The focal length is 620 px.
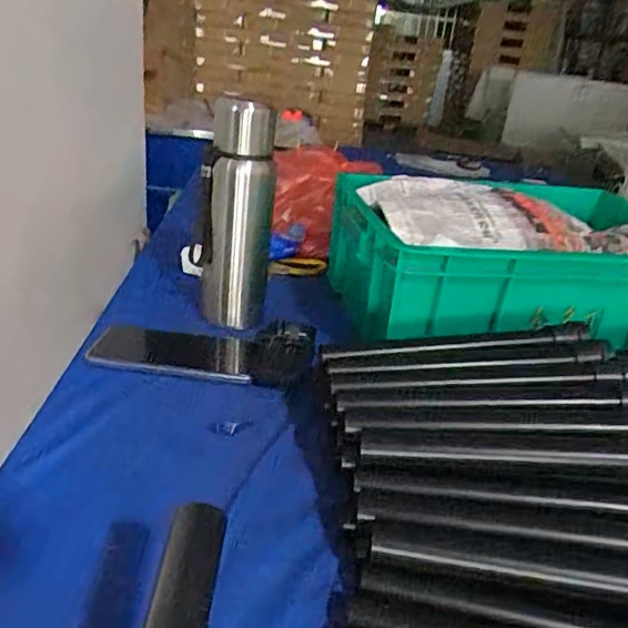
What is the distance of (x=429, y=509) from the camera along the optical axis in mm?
404

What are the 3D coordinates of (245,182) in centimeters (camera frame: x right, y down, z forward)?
(-7.0, -13.4, 62.9)

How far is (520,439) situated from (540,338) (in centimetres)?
15.7

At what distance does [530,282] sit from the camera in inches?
23.42

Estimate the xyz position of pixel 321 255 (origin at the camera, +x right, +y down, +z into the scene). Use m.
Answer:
(0.010, -0.083, 0.881)

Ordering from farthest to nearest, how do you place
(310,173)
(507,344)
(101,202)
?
(101,202), (310,173), (507,344)

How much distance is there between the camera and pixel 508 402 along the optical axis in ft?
1.531

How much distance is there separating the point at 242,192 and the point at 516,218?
0.295m

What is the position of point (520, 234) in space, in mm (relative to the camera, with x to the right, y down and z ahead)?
(219, -84, 651)

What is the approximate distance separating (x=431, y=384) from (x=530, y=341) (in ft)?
0.403

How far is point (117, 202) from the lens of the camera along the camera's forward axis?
4.141 ft

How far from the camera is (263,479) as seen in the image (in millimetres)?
466

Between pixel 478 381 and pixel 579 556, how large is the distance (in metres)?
0.157

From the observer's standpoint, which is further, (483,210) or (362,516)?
(483,210)

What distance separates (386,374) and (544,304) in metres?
0.216

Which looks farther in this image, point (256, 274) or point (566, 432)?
point (256, 274)

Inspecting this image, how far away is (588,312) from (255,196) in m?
0.366

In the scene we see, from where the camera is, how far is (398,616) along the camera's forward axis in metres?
0.356

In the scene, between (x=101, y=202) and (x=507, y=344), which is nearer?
(x=507, y=344)

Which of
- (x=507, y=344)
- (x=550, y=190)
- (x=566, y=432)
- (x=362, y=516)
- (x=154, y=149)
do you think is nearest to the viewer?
(x=362, y=516)

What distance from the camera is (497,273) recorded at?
58.0cm

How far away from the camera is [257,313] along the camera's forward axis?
72.8 cm

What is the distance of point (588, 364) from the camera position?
51.9 cm
